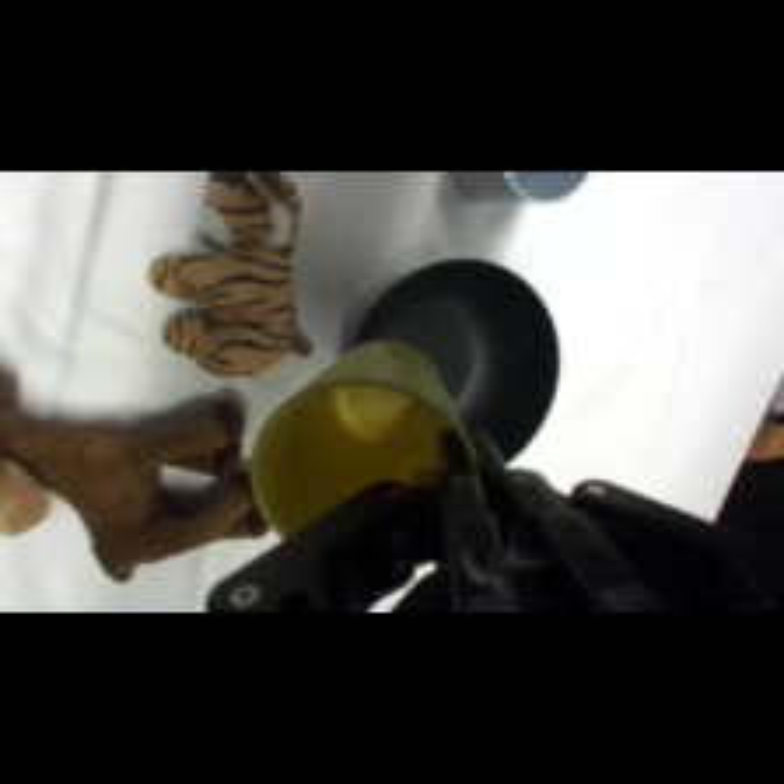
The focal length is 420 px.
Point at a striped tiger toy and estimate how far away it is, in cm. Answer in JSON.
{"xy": [246, 323], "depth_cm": 26.6}
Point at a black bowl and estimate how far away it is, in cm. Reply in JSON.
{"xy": [491, 337], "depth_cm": 37.2}
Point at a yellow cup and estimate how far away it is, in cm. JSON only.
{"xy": [383, 411], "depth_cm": 21.1}
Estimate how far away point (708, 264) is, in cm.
44.5
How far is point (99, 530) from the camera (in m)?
0.289
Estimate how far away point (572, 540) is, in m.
0.086
